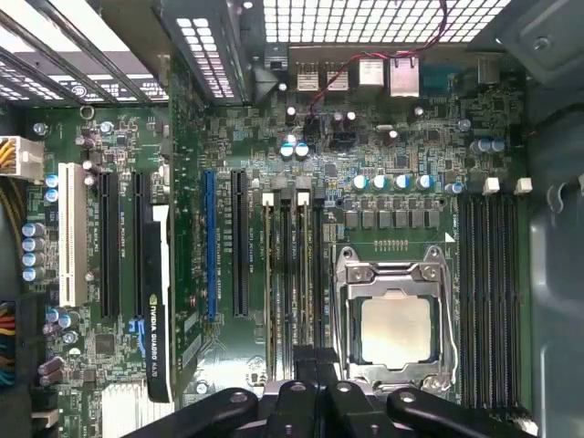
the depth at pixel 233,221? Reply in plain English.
It's about 8.9 in away.
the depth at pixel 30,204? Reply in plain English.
It's about 8.9 in away.
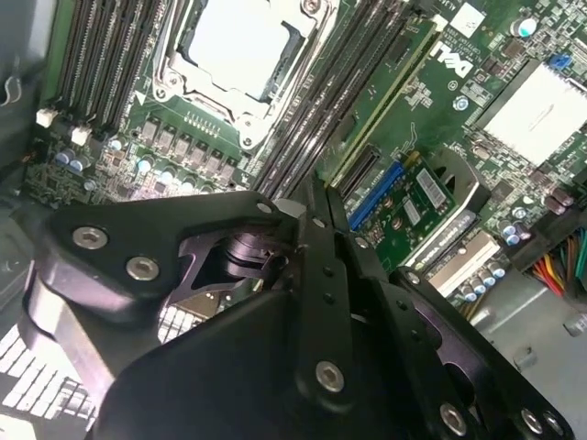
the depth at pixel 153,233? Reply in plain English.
It's about 3.3 in away.
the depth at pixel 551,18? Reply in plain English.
It's about 7.1 in away.
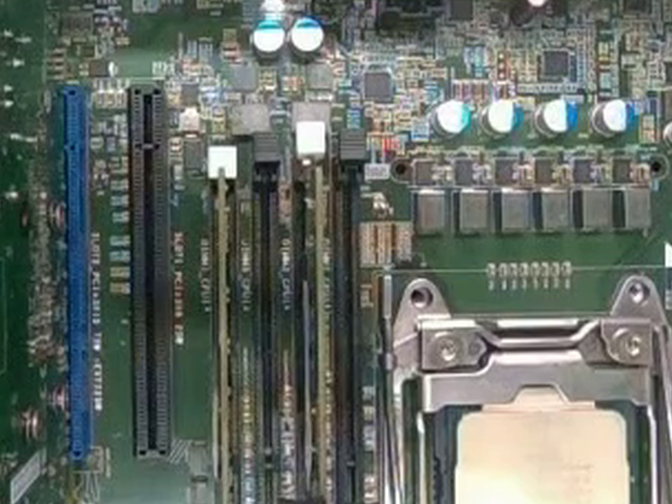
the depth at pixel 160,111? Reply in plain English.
It's about 8.3 in away.
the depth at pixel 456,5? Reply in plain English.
It's about 8.8 in away.
